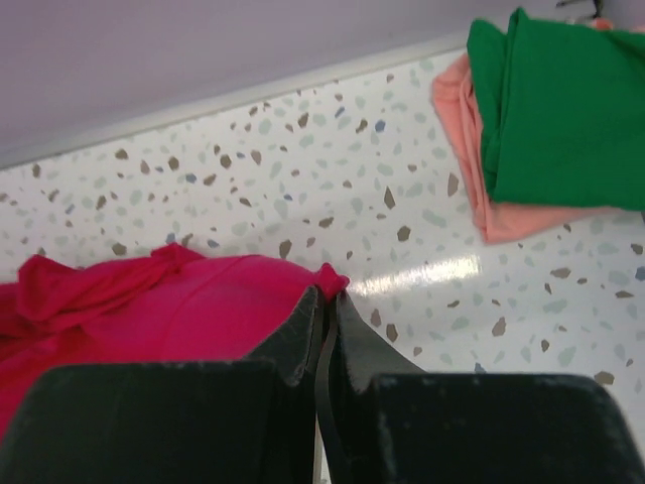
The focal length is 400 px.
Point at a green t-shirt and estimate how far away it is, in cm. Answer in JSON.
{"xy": [564, 112], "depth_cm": 38.5}
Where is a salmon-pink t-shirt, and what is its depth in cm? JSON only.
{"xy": [466, 151], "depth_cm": 44.9}
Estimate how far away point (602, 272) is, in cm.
42.3
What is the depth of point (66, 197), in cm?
52.7
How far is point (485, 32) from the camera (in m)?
0.410
